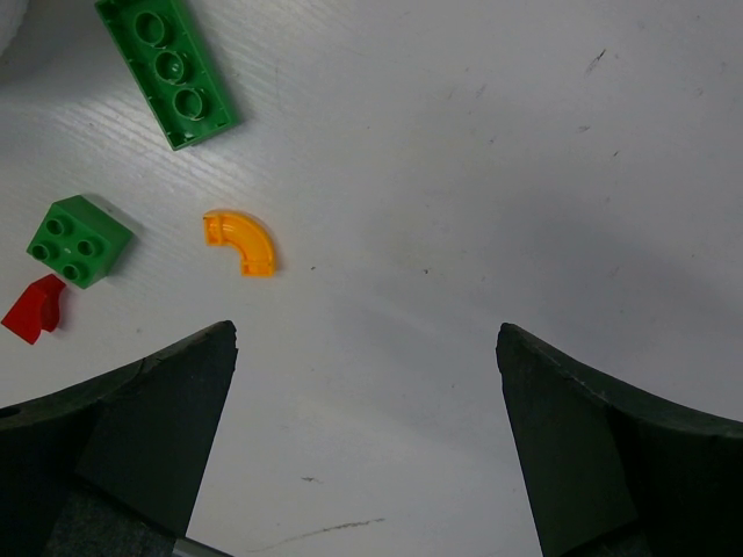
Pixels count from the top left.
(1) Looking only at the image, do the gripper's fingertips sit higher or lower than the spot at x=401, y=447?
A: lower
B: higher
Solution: B
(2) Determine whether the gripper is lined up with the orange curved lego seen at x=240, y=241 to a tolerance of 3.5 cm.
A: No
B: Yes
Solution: A
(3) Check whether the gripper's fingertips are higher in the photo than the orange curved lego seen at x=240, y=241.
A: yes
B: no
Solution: B
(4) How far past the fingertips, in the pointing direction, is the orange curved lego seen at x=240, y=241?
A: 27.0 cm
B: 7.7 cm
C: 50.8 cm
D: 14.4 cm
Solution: B
